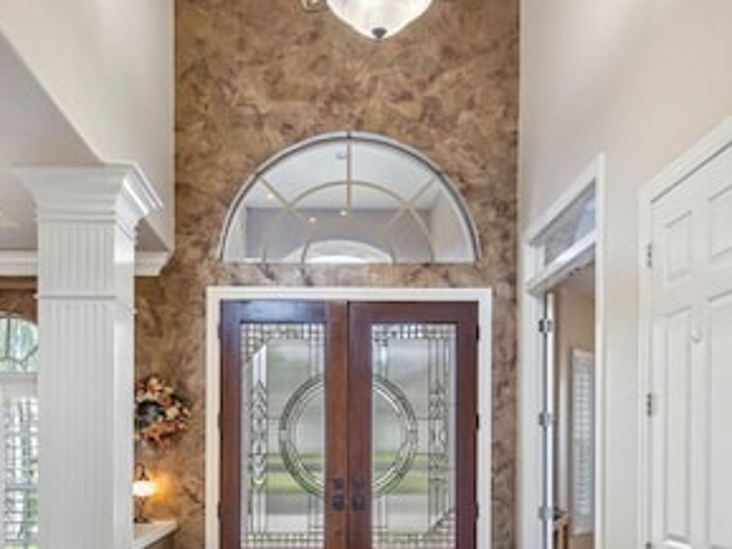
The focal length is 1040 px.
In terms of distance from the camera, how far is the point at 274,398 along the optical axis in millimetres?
6934

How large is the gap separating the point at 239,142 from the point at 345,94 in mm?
804

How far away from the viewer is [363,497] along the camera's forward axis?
22.6ft

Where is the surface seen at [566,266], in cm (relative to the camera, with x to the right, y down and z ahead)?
(111, -4, 580)

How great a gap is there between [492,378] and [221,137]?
8.04 feet

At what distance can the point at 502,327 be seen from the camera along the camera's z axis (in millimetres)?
7018

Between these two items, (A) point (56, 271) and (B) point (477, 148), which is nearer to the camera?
(A) point (56, 271)

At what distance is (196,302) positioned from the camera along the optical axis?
6915 mm

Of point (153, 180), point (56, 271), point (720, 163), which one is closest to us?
point (720, 163)

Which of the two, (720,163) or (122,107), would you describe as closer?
(720,163)

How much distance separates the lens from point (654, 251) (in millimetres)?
4164

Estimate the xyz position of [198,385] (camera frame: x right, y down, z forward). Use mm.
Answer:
(-1113, 740, 6856)

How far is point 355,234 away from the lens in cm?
712

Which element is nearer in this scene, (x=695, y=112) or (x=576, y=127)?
(x=695, y=112)

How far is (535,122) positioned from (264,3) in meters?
2.05

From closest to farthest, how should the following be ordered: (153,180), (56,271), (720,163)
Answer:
(720,163)
(56,271)
(153,180)

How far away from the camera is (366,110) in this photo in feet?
23.4

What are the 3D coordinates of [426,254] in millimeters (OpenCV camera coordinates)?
(415, -140, 7146)

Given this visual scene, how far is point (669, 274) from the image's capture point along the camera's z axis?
4.00m

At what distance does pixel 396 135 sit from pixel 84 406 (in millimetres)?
3210

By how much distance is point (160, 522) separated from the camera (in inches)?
263

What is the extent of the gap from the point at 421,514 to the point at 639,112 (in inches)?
138

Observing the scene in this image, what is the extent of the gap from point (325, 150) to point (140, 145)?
1.77 meters
